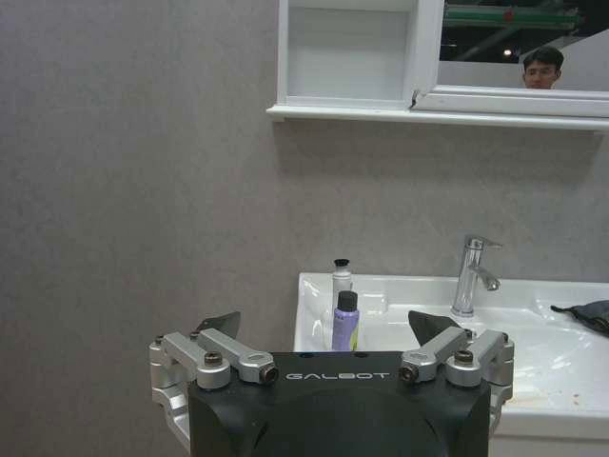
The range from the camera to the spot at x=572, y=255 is 0.938m.
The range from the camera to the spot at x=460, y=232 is 0.926m.
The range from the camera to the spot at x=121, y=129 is 0.879m.
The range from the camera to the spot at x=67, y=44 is 0.844m.
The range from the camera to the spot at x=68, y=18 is 0.833m.
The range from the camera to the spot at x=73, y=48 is 0.845m.
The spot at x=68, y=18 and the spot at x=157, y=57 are 0.211m apart.
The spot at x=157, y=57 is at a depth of 0.848m.
